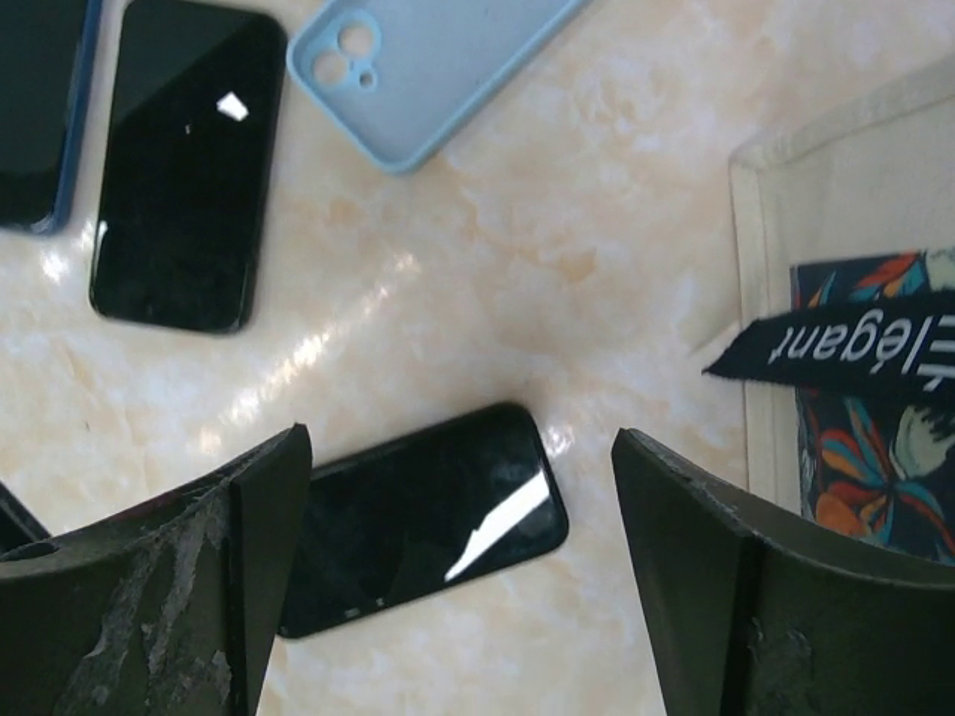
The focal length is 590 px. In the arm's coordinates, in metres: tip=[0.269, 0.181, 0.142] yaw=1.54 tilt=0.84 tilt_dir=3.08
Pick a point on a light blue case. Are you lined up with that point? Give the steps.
Light blue case: pixel (439, 55)
Spot straight below the gripper: (458, 397)
Error right in the image ≈ -0.010 m
Error up in the image ≈ 0.156 m
Image right, in the arm's axes = (cos(yaw), sin(yaw)) = (cos(1.54), sin(1.54)) = (0.031, 1.000)
Image up, in the arm's axes = (-sin(yaw), cos(yaw)) = (-1.000, 0.031)
Move = error right · image right + error up · image up = -0.010 · (0.031, 1.000) + 0.156 · (-1.000, 0.031) = (-0.156, -0.005) m
Goal = tip + move = (0.269, 0.181) + (-0.156, -0.005) = (0.113, 0.176) m
Length of the move = √((-0.156)² + (-0.005)²) = 0.156 m
Lined up (within 0.02 m)? 0.156 ≥ 0.02, so no
